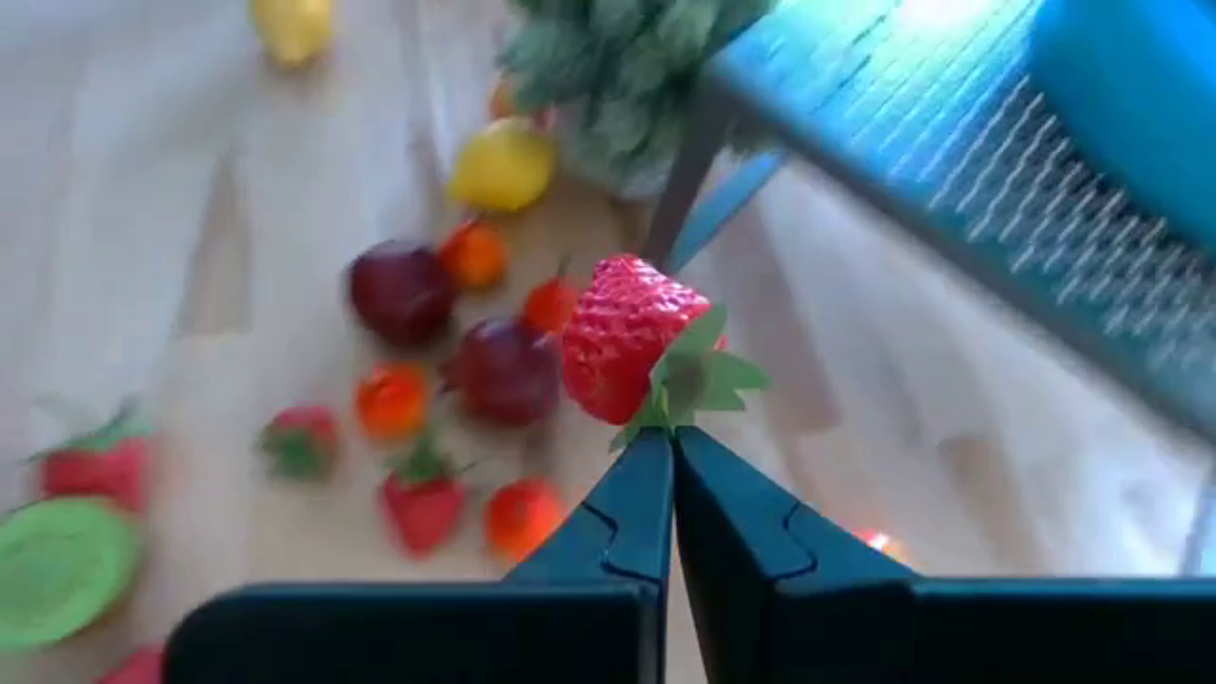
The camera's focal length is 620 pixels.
Depth reading at the orange fruit near (390,392)?
A) 227.9 centimeters B) 24.6 centimeters C) 51.7 centimeters D) 108.6 centimeters
=> B
Jaw opening for the orange fruit near (390,392)?
A) 4.3 centimeters B) 10.4 centimeters C) 6.7 centimeters D) 2.8 centimeters
=> D
How much distance separates the camera from the strawberry near (648,367)?
A) 6.8 centimeters B) 10.7 centimeters
=> B
